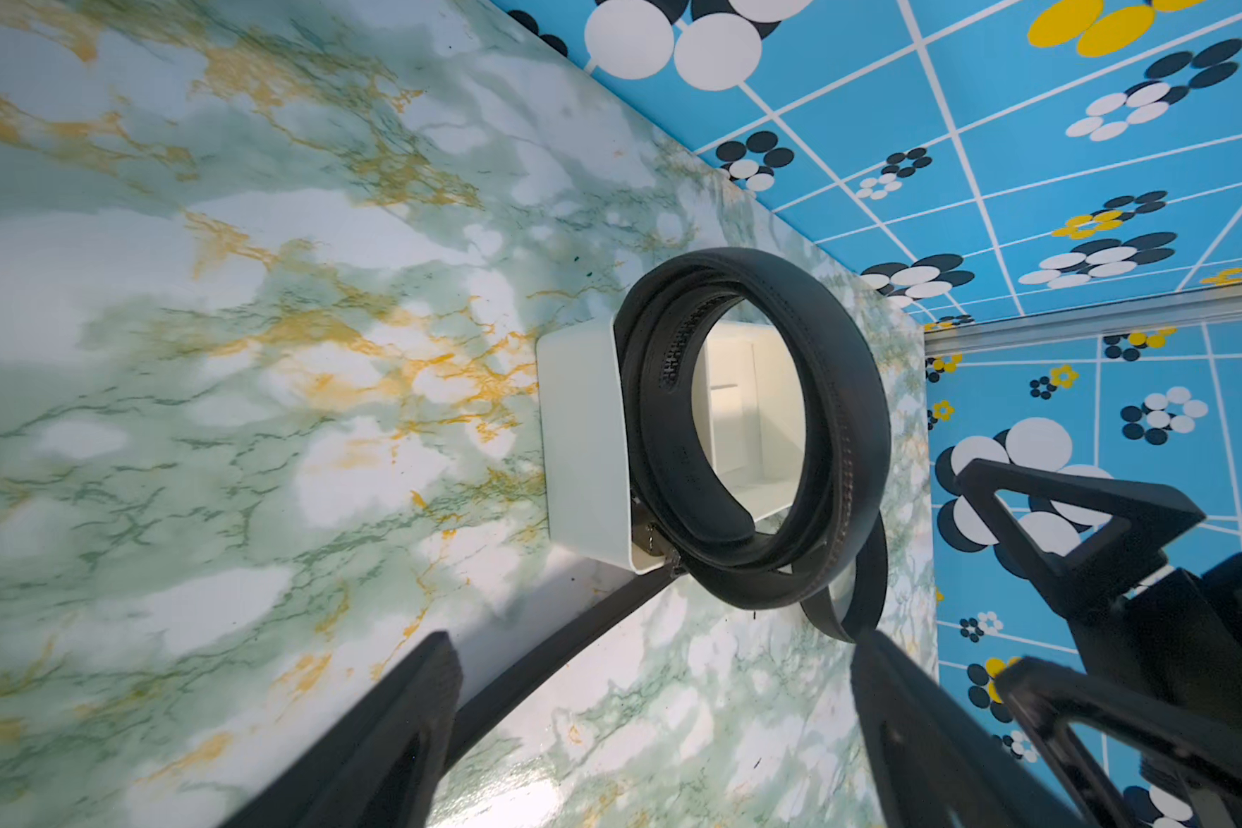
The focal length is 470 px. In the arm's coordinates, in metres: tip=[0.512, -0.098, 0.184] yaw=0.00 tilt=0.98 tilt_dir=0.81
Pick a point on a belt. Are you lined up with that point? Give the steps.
Belt: at (762, 570)
Where the gripper would land if it went straight down: (375, 560)
Error right in the image ≈ 0.110 m
Error up in the image ≈ -0.002 m
Image right, in the arm's axes = (cos(yaw), sin(yaw)) = (cos(0.00), sin(0.00)) = (1.000, 0.000)
Image up, in the arm's axes = (-sin(yaw), cos(yaw)) = (0.000, 1.000)
Move = error right × image right + error up × image up = 0.110 × (1.000, 0.000) + (-0.002) × (0.000, 1.000) = (0.110, -0.002) m
New position = tip + move = (0.512, -0.098) + (0.110, -0.002) = (0.622, -0.100) m
Distance to move = √(0.110² + (-0.002)²) = 0.110 m
Lined up (within 0.02 m)? 0.110 ≥ 0.02, so no
